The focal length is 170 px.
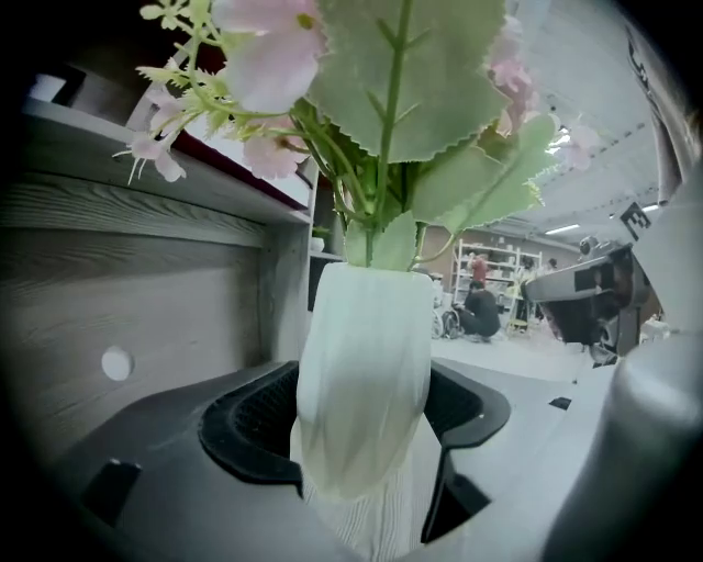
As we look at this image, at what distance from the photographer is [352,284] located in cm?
8.0

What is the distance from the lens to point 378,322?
76 mm

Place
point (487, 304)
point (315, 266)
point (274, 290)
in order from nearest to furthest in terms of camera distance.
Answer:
point (274, 290), point (315, 266), point (487, 304)

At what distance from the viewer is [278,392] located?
77mm

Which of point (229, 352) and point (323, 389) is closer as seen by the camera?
point (323, 389)

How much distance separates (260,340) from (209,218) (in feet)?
0.985

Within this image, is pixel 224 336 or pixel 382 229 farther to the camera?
pixel 224 336

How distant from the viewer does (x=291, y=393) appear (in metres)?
0.088

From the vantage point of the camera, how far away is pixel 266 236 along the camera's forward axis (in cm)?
35.1

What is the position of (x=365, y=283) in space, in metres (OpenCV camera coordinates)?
(0.005, 0.001, 0.078)

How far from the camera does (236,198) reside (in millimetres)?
184

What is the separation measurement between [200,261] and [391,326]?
31.0cm

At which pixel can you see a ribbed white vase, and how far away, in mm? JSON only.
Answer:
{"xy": [369, 372], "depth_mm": 76}

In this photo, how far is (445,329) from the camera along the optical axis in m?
2.477

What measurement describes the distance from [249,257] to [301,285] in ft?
0.437

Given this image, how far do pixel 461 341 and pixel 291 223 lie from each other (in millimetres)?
2792

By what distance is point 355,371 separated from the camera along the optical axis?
7.6 cm

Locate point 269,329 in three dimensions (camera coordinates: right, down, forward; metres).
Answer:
(-0.204, 0.118, 0.366)
